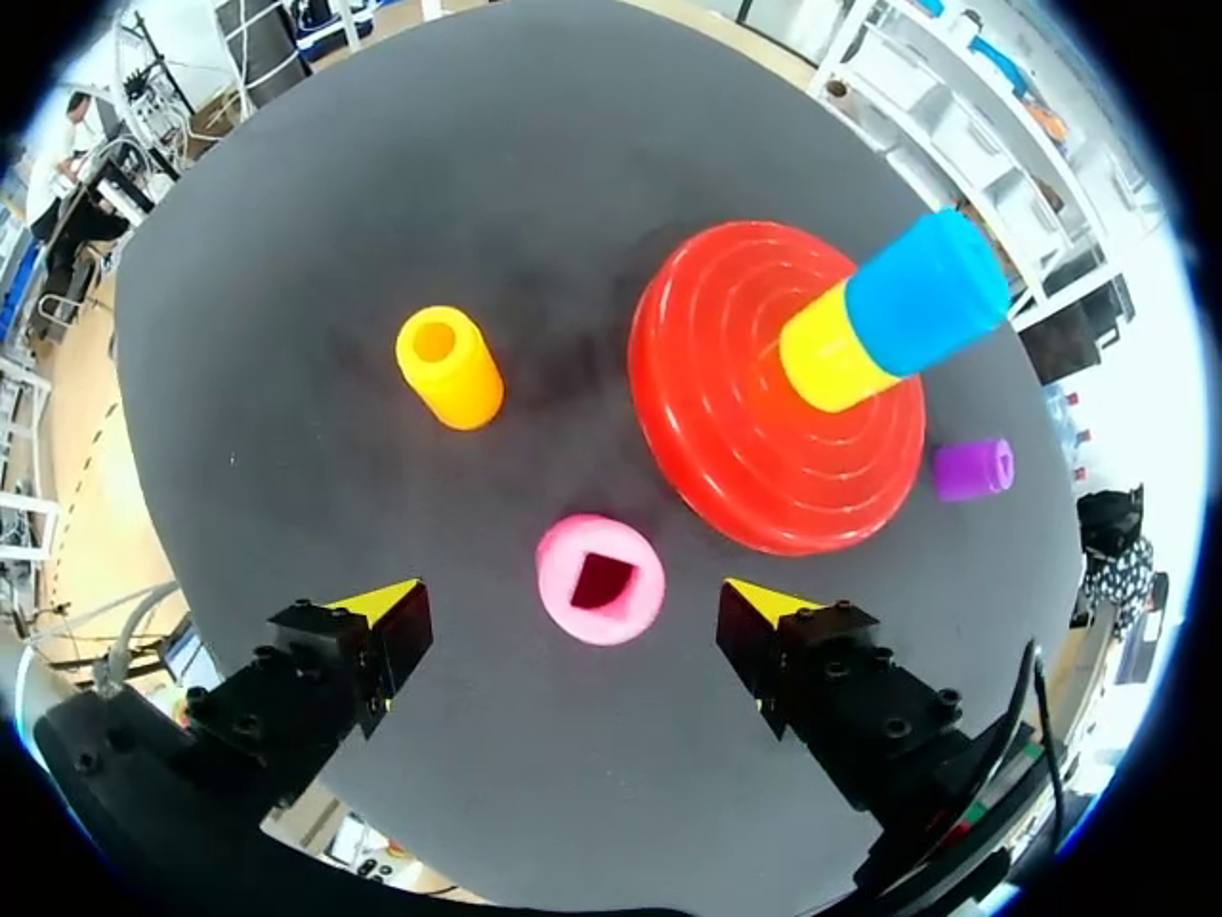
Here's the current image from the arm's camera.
**Give me the width of the pink cylinder, please. (in millimeters) Just the number.**
34

**Say the depth of the pink cylinder. (in millimeters) Just the number.**
105

